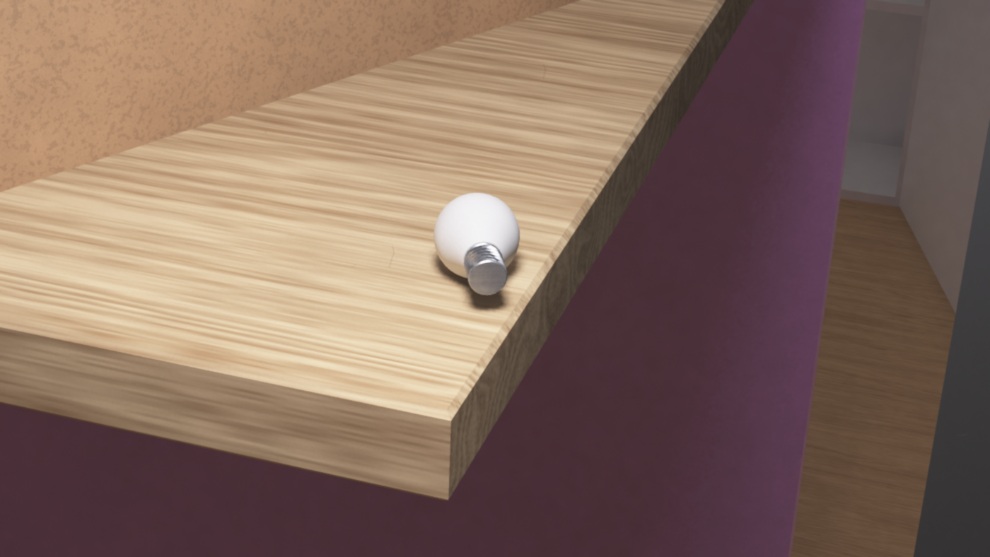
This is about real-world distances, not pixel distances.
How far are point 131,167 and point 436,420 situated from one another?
0.604 feet

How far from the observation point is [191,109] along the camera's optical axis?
67.8cm

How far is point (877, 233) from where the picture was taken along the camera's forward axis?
2.77 metres

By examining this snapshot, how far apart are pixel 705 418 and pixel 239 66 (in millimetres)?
873

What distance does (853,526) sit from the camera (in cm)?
211.8

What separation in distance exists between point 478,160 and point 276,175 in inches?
2.78

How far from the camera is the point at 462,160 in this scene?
66.6 centimetres

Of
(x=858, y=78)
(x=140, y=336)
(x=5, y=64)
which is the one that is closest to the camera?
(x=140, y=336)

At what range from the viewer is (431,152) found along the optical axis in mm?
672

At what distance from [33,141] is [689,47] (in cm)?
27.4

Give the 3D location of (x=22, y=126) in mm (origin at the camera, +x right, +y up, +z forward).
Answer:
(-154, 50, 627)

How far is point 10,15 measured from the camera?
1.996 ft

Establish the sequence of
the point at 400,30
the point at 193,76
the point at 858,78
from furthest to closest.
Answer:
the point at 858,78 → the point at 400,30 → the point at 193,76

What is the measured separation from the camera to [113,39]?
0.64 meters

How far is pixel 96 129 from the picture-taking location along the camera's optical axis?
0.65 metres

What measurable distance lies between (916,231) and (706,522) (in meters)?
1.31

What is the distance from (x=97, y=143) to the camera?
653mm

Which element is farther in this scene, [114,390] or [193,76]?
[193,76]

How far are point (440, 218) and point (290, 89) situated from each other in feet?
0.49

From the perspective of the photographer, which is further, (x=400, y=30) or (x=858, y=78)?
(x=858, y=78)

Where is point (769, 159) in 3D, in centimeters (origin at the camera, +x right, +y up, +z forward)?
(19.9, 8.6, 138.6)

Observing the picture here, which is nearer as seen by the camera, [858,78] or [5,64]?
[5,64]

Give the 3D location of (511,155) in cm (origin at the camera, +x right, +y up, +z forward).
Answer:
(0.6, 4.3, 67.2)
